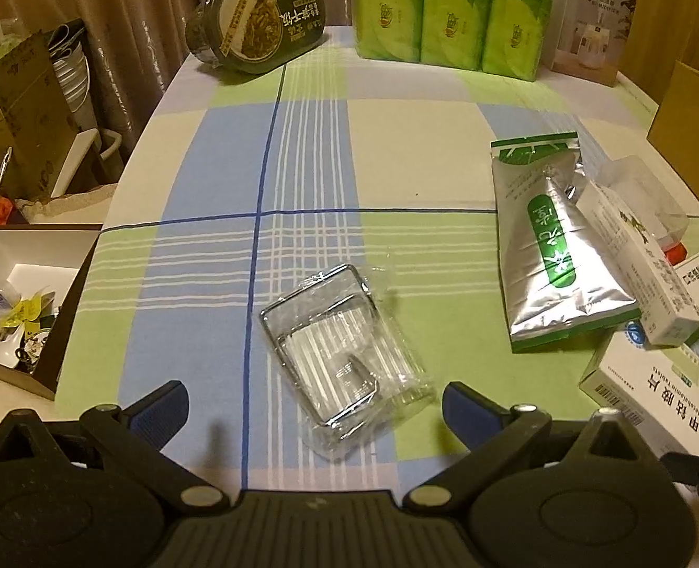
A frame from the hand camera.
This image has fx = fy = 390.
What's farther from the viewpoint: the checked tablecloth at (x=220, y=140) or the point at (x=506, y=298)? checked tablecloth at (x=220, y=140)
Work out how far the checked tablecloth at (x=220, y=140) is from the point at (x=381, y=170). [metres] 0.142
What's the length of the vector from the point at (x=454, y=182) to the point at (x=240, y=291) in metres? 0.177
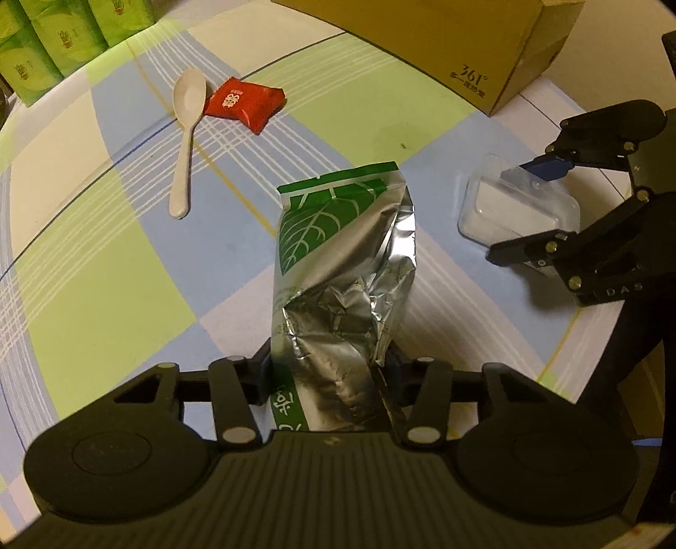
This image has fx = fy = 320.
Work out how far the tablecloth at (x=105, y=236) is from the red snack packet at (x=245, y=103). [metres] 0.144
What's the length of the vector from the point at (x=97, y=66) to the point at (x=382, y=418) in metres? 0.491
